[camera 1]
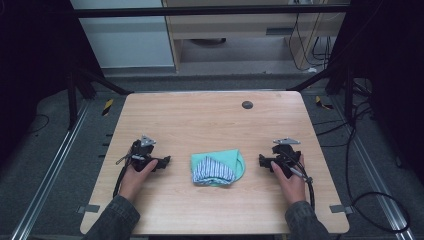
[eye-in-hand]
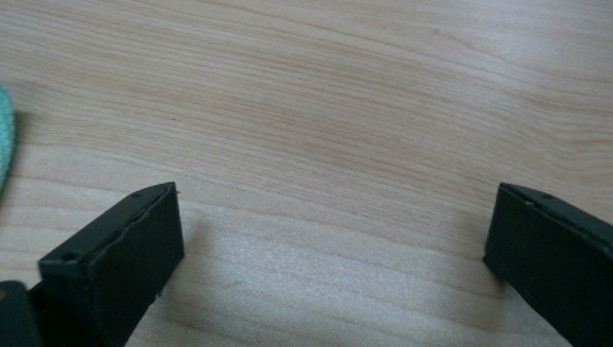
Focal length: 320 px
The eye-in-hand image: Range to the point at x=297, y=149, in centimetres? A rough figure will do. 11
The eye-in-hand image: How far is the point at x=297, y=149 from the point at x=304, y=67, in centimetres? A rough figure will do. 4
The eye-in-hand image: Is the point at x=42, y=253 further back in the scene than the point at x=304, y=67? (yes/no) no
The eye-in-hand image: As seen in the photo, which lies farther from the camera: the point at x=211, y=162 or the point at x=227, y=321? point at x=211, y=162
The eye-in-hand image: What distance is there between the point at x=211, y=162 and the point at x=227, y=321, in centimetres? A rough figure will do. 5
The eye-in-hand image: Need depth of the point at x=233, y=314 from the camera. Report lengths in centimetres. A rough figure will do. 9
